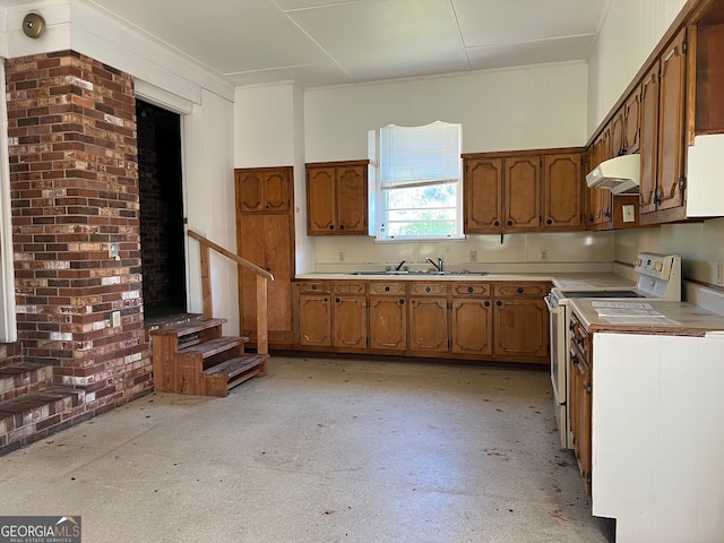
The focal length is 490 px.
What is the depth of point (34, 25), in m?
3.342
